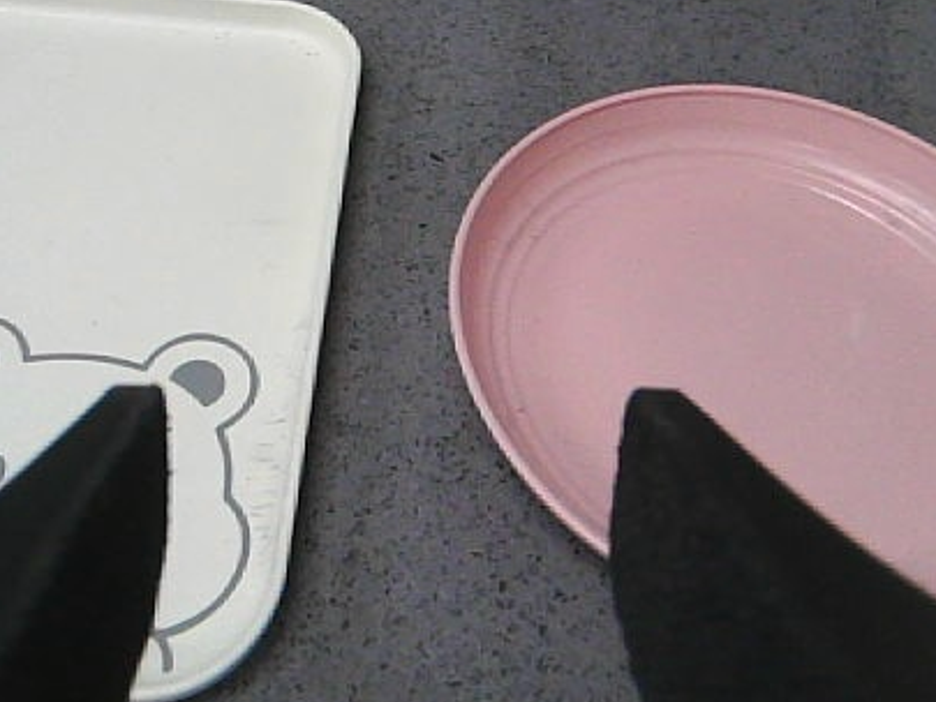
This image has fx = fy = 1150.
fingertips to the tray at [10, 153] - 319mm
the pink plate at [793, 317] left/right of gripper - Right
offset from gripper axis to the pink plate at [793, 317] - Right by 129mm and down by 100mm
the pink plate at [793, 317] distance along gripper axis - 226mm
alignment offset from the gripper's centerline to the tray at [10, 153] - Left by 133mm and down by 63mm
